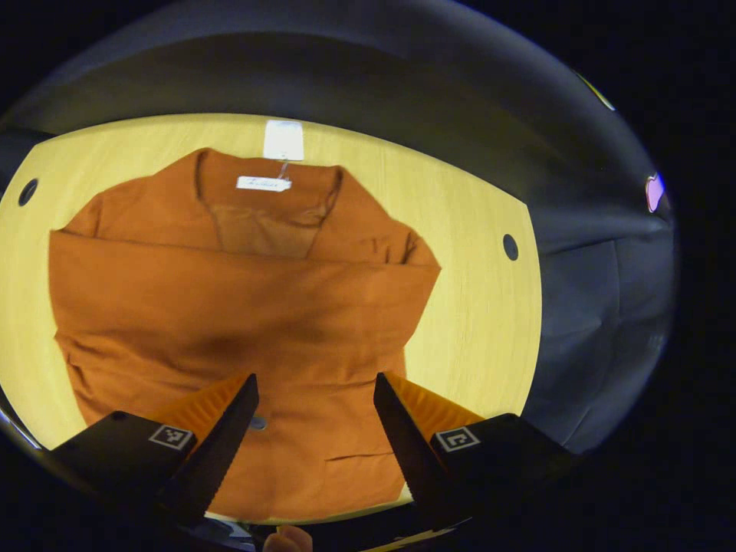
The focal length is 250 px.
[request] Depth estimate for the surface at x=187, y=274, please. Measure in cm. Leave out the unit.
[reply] 19.3
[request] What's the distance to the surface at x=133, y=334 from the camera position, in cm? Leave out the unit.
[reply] 15.6
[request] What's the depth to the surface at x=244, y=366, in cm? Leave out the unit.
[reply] 19.2
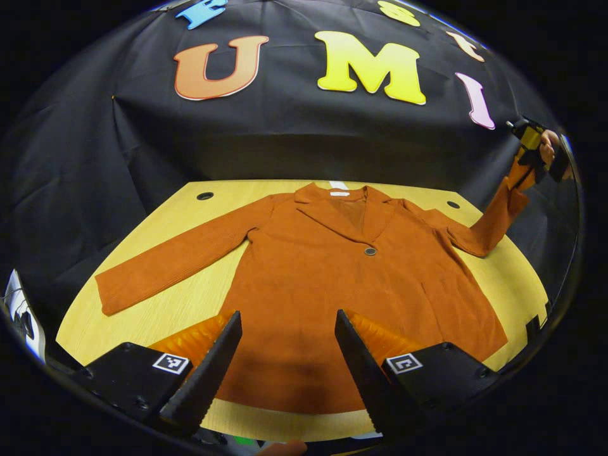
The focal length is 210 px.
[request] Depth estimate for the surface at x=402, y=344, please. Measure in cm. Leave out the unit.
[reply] 8.6
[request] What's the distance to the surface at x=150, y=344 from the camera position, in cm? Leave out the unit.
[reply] 16.2
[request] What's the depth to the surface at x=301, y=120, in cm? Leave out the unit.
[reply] 50.7
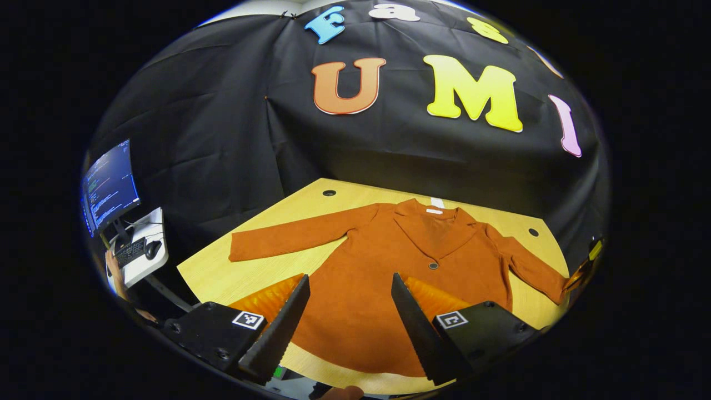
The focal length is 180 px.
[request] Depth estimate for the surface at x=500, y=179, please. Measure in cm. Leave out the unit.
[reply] 46.3
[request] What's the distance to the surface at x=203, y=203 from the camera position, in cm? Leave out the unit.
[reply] 65.7
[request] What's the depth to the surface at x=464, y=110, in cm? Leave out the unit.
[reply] 41.3
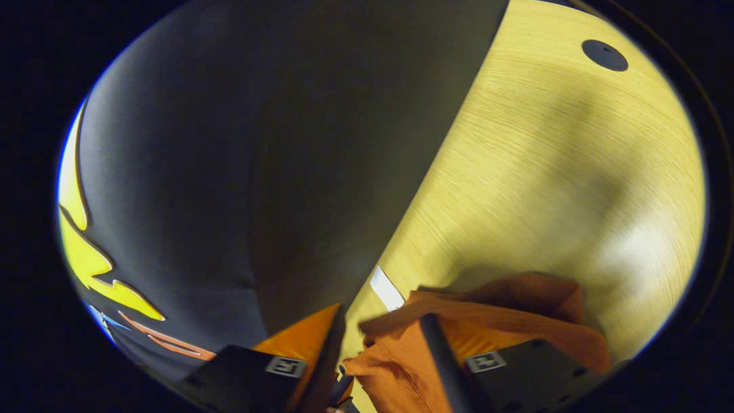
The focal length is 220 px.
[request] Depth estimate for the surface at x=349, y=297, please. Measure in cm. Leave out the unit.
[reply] 41.6
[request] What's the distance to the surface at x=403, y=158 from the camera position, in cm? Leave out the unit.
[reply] 25.6
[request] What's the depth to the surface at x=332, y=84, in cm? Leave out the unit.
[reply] 15.0
